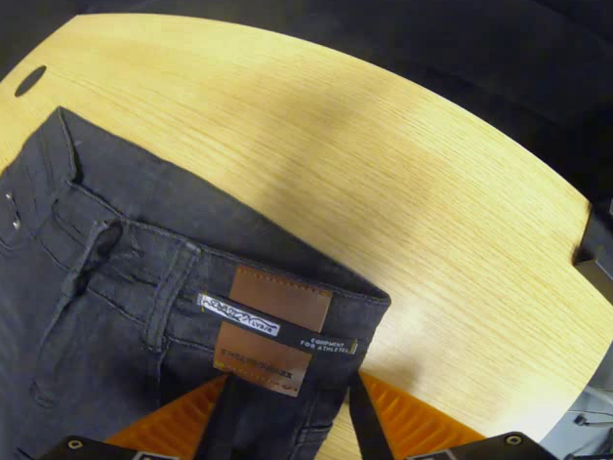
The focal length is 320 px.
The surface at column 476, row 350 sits 5.5 inches from the camera.
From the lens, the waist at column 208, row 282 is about 5.3 inches away.
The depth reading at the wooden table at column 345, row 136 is 6.9 inches.
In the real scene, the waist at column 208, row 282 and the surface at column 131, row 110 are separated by 6.6 inches, point to point.
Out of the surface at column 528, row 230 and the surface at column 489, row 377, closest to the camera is the surface at column 489, row 377.
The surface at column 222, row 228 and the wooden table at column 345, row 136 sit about 3.6 inches from each other.
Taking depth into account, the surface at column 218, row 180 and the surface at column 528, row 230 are 7.4 inches apart.
